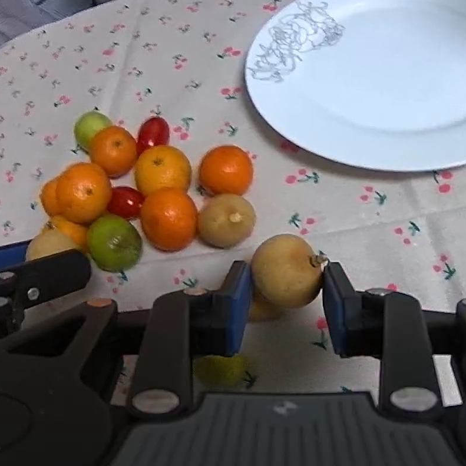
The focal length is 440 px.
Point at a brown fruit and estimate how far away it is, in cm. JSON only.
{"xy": [227, 220], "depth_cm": 21.0}
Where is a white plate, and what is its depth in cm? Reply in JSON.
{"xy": [399, 71], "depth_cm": 27.7}
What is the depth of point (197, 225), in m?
0.219
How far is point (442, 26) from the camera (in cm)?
29.7
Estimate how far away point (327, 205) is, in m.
0.228
